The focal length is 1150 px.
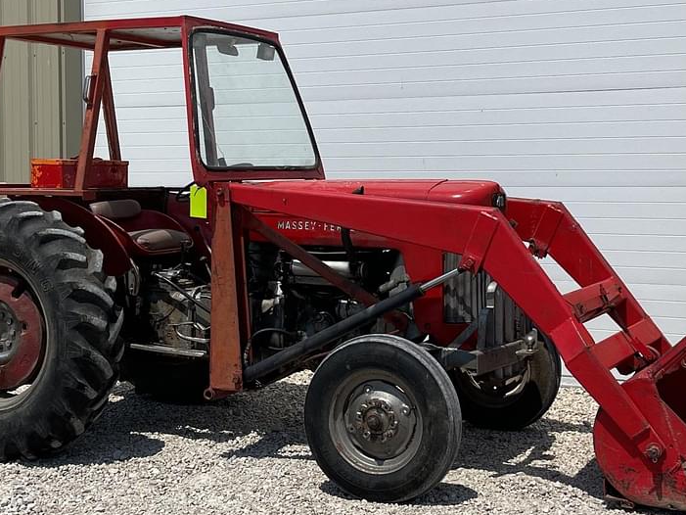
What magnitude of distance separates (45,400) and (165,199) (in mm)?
1465

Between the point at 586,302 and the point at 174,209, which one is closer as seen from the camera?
the point at 586,302

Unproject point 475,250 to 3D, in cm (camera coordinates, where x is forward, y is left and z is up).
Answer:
(488, -56, 3)

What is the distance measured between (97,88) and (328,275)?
1.48m

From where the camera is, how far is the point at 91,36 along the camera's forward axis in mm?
6213

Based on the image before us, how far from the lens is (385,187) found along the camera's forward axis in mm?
5499

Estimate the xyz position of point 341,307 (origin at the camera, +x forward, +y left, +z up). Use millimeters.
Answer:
(5734, 10, -251)

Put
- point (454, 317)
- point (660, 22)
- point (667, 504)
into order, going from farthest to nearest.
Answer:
point (660, 22) → point (454, 317) → point (667, 504)

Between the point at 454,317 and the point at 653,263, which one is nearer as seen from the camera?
the point at 454,317

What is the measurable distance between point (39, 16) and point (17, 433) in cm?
426

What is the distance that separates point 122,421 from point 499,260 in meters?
2.59

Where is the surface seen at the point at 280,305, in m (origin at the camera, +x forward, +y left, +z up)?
(5.72, 0.31, -0.24)

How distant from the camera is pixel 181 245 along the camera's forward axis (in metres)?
6.09

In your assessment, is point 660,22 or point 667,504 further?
point 660,22

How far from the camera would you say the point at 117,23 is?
5.69m

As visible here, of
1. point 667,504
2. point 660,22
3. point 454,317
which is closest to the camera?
point 667,504

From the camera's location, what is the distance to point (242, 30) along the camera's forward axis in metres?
5.99

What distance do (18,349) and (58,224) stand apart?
0.65 meters

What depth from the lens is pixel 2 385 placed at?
18.6ft

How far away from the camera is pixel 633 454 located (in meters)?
4.53

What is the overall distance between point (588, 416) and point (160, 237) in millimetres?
2656

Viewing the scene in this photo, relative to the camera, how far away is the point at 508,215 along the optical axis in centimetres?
580

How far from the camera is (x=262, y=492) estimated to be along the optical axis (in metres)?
4.95
